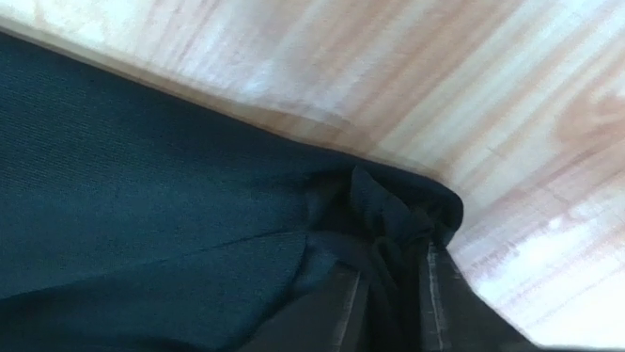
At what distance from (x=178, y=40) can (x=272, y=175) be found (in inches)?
1.45

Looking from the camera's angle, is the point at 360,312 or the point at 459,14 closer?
the point at 360,312

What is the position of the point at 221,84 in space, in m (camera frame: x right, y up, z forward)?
(-0.020, 0.021, 0.144)

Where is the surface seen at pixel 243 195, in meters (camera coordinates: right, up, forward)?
(-0.016, -0.005, 0.153)

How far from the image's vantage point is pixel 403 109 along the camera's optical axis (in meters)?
0.138

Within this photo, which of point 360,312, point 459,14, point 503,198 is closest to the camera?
point 360,312

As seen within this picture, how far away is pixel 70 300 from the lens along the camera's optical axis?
0.185 metres

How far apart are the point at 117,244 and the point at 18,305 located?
0.145ft

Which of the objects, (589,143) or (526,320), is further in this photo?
(526,320)

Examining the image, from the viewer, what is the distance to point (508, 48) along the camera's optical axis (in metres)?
0.126

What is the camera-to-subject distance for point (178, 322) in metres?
0.182

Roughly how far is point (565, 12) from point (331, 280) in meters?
0.072

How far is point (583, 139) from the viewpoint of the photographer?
0.437ft

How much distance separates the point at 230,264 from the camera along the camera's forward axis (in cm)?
16.8

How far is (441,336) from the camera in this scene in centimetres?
8.6

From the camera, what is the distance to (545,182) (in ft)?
0.461

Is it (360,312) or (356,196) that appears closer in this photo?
(360,312)

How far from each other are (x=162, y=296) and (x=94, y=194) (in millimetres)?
37

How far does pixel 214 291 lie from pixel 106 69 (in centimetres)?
6.5

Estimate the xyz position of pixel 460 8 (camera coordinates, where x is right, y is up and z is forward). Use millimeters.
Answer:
(31, 35, 124)

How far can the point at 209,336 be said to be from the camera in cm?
18.2

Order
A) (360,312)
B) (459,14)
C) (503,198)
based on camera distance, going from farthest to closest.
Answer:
(503,198) > (459,14) > (360,312)

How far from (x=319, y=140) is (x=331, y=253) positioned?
0.090 ft
